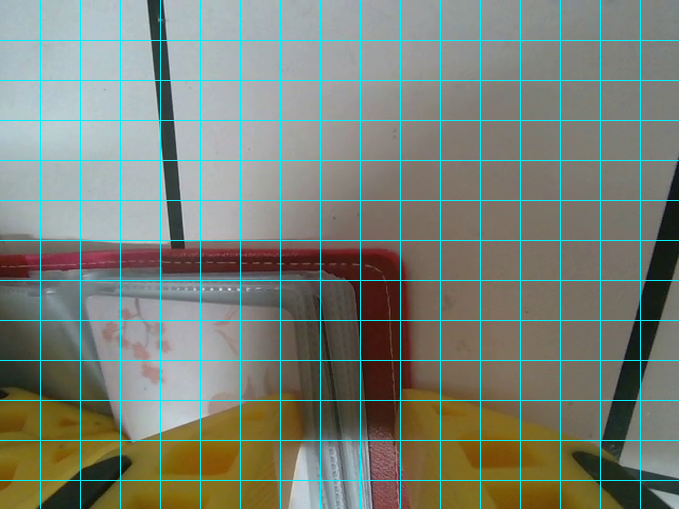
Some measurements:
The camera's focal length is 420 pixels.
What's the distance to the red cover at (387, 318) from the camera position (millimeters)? 89 millimeters
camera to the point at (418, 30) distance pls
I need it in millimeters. 73 millimeters
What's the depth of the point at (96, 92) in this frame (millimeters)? 96 millimeters
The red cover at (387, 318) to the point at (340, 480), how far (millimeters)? 44 millimeters
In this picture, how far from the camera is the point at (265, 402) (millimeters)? 83 millimeters
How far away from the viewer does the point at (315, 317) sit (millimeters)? 89 millimeters
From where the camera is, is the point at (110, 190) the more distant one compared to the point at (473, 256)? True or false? true
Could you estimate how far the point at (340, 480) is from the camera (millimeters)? 100 millimeters
